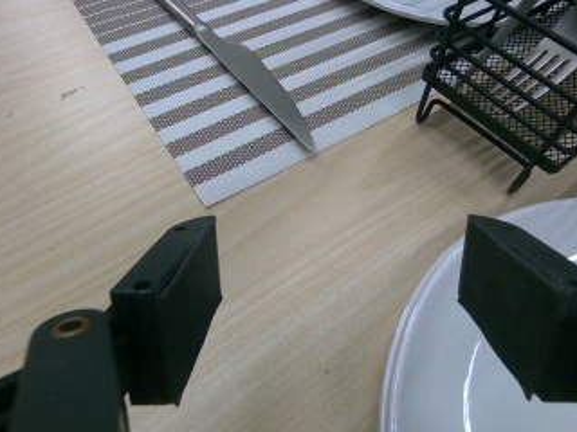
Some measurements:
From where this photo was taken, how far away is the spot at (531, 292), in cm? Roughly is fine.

It's about 7cm away.

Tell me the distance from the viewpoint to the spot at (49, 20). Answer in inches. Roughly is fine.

Its depth is about 11in.

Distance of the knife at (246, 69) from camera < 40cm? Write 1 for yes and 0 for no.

1

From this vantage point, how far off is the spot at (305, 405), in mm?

The spot at (305, 405) sits about 142mm away.

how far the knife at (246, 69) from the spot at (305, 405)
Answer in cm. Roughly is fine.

Approximately 19cm.

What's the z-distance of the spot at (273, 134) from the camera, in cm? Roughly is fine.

Close to 21cm.

